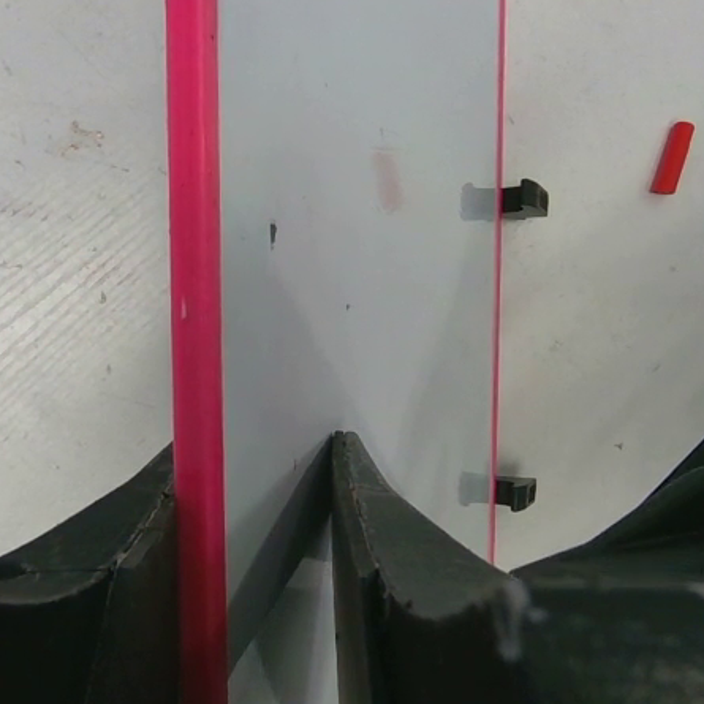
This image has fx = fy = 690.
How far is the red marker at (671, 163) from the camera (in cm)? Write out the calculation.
True size ≈ 4.2 cm
Opposite edges: (661, 194), (685, 122)
Apparent size = sqrt((685 - 661)^2 + (194 - 122)^2) = 76 px
Depth = focal length * true size / apparent size = 690 * 4.2 / 76 = 38.1 cm
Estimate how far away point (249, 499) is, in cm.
11.1
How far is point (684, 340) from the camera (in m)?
0.396
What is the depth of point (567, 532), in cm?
38.9
